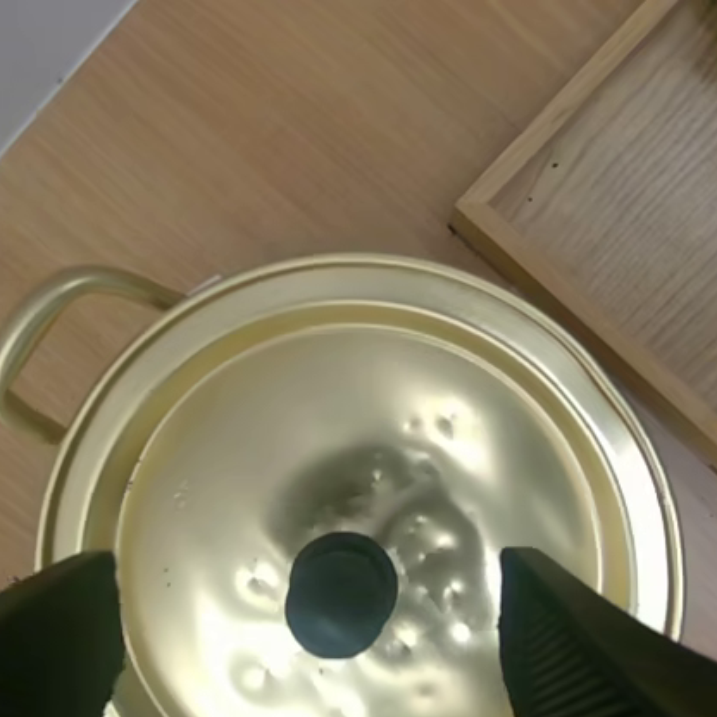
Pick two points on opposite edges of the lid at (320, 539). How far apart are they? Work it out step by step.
Real size ≈ 16.9 cm
Endpoints: (42, 539), (678, 539)
Apparent size = 678 - 42 = 636 px
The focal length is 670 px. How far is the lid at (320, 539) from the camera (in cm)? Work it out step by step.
Distance from the camera = focal length * real size / apparent size = 670 * 16.9 / 636 = 17.8 cm
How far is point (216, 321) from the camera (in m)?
0.178
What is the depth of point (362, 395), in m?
0.181
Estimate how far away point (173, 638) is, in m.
0.182
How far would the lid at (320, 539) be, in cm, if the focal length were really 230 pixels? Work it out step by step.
Distance from the camera = focal length * real size / apparent size = 230 * 16.9 / 636 = 6.1 cm
